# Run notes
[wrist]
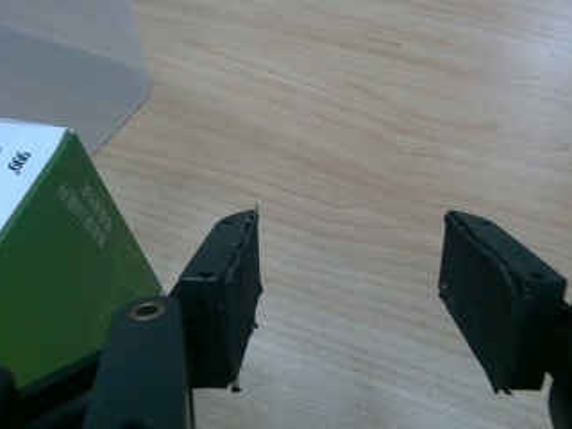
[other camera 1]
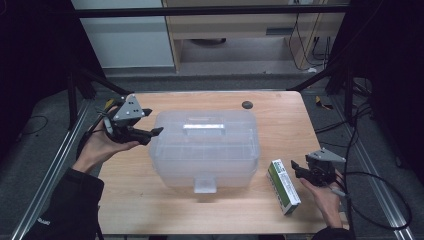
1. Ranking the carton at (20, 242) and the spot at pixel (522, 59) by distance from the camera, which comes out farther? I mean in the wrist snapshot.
The spot at pixel (522, 59).
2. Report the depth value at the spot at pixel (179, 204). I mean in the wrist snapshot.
Approx. 0.195 m.
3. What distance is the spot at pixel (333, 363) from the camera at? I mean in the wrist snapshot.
Approx. 0.150 m.
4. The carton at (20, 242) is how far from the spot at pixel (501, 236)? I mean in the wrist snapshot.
Approx. 0.101 m.
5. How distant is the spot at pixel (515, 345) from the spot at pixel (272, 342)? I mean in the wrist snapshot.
Approx. 0.103 m.
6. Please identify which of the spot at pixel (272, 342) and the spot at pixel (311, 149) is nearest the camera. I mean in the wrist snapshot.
The spot at pixel (272, 342).
